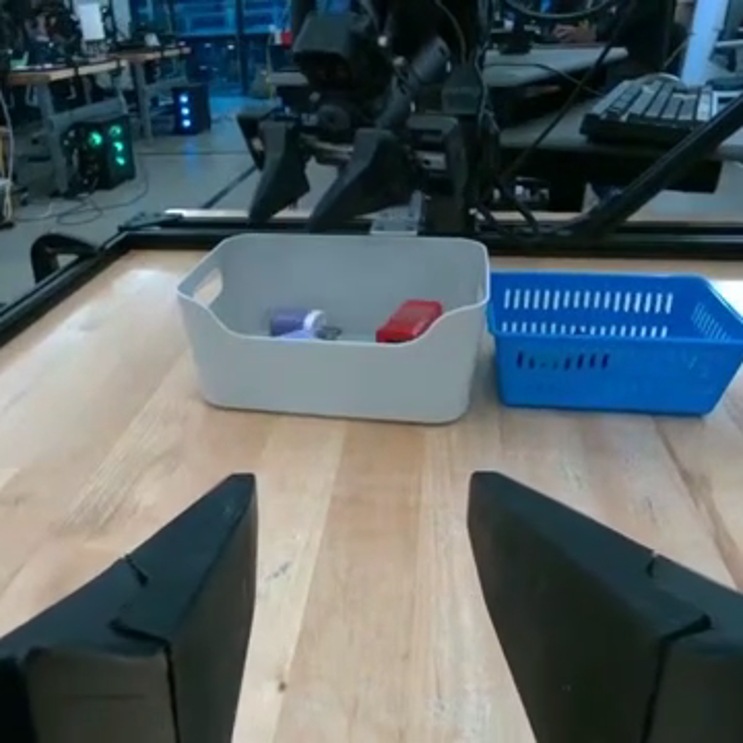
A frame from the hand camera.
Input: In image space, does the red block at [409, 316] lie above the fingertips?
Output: Yes.
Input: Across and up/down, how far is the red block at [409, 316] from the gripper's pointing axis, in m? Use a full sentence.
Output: The alignment correction needed for the red block at [409, 316] in the gripper's own frame is 0.062 m right and 0.058 m down.
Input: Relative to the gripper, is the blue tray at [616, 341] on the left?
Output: No
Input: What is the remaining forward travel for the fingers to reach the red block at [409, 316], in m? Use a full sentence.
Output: The approach-axis offset between the TCP and the red block at [409, 316] is 0.336 m.
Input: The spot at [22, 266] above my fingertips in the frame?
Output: Yes.
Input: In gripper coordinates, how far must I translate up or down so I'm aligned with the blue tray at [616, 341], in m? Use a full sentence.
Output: For the arm to point straight at the blue tray at [616, 341], its up/down shift in the tool frame is 0.056 m down.
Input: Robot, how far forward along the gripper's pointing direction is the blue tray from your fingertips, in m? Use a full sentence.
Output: To be level with the blue tray, the gripper must still advance 0.274 m.
